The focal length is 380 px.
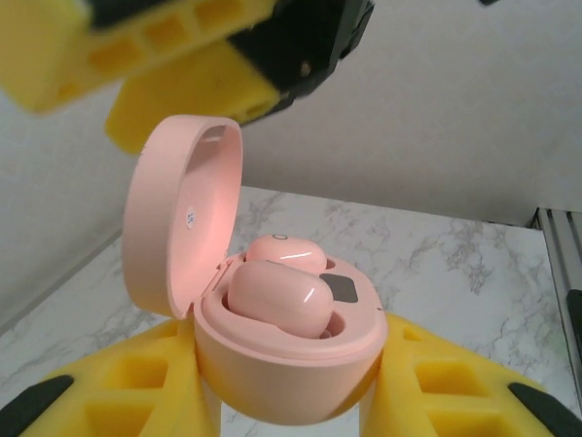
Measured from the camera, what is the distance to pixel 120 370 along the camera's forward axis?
0.064 meters

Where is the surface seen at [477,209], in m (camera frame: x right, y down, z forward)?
(0.355, -0.017, 0.723)

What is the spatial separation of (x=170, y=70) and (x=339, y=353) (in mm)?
117

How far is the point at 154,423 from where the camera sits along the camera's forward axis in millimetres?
50

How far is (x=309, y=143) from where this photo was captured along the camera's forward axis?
0.783 metres

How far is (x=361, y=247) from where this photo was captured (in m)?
0.625

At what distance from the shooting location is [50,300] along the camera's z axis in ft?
1.870

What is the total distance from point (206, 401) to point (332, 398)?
0.025 m

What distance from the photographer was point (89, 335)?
50.9 centimetres

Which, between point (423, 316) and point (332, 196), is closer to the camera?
point (423, 316)

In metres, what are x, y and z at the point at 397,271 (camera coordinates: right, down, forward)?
(0.161, 0.079, 0.574)

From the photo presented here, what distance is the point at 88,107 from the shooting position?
2.065 feet

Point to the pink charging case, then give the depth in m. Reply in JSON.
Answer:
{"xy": [288, 365], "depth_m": 0.058}

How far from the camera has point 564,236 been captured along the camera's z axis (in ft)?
2.000

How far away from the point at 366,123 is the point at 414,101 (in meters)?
0.093

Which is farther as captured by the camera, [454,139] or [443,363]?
[454,139]

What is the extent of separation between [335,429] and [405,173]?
1.633ft

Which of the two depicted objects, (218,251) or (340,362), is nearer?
(340,362)
